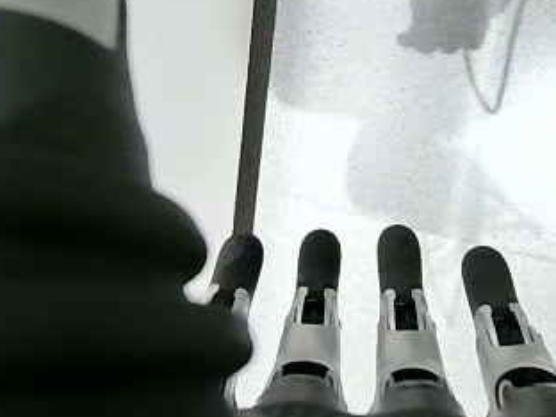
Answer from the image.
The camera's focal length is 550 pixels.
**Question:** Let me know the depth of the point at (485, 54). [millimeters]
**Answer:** Around 549 millimeters

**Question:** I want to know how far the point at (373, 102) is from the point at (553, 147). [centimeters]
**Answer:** Around 19.2 centimeters

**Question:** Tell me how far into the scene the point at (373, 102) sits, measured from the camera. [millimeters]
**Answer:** Around 606 millimeters

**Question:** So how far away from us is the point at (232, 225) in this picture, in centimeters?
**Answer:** Around 66.3 centimeters

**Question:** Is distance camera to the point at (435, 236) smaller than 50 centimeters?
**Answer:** No

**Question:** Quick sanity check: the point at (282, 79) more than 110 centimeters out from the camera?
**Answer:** No

